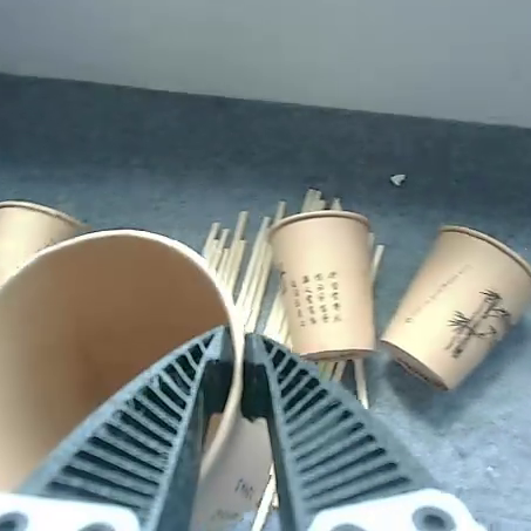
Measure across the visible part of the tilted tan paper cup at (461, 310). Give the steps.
Physical span ≈ 6.4 cm
Opposite edges: (410, 282), (504, 334)
Span in the image = sqrt((504 - 410)^2 + (334 - 282)^2) = 107 px
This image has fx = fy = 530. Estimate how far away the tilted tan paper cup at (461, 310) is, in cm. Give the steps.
Depth = focal length * physical span / span in the image = 530 * 6.4 / 107 = 31.7 cm
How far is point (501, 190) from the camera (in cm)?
40.9
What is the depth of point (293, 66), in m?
0.472
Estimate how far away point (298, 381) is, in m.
0.112
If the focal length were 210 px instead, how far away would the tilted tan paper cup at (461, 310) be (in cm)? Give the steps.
Depth = focal length * physical span / span in the image = 210 * 6.4 / 107 = 12.6 cm
